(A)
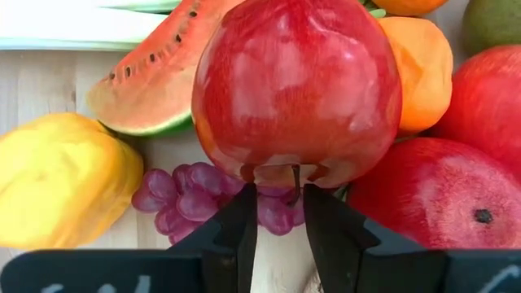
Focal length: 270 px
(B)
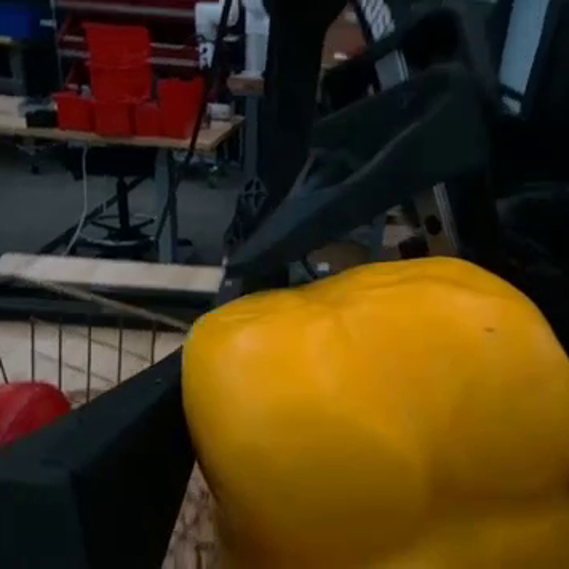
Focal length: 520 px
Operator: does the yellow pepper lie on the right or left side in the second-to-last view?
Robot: left
